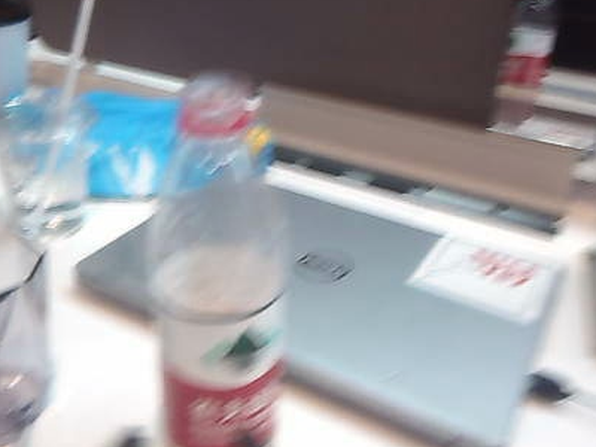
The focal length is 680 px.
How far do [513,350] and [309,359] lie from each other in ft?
0.449

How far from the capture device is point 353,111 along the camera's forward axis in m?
0.782

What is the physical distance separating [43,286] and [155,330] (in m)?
0.124

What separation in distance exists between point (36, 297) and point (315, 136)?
1.645ft

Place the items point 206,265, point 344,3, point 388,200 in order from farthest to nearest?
point 344,3, point 388,200, point 206,265

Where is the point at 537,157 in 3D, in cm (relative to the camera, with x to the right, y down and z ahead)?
(24.4, -6.8, 71.0)

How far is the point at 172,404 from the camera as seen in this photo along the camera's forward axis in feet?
1.090

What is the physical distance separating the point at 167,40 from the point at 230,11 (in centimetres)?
11.7

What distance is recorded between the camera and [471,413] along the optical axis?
0.409 metres

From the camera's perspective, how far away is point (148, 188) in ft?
2.184

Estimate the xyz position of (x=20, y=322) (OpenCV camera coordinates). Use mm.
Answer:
(-147, 52, 354)

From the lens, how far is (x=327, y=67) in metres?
0.817

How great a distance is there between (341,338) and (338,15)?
45.2cm

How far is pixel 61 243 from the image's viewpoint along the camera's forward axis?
0.576 meters

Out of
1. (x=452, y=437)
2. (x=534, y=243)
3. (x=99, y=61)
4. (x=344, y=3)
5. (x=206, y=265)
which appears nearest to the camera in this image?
(x=206, y=265)

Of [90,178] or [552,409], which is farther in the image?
[90,178]

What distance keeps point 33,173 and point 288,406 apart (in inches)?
11.09

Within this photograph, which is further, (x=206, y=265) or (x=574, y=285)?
(x=574, y=285)

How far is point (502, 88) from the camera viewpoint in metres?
0.734

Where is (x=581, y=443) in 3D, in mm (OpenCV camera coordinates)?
(169, 131, 425)

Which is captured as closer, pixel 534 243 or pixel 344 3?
pixel 534 243

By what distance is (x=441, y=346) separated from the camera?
460mm

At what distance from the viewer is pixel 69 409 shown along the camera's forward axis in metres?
0.413
